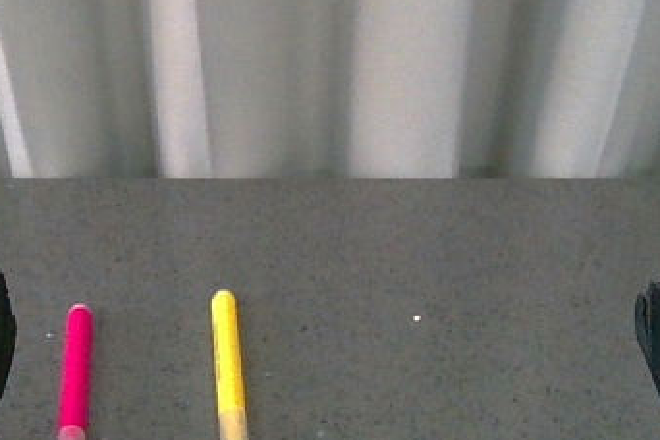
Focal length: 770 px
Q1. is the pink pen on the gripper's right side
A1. nope

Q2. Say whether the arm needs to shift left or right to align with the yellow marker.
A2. left

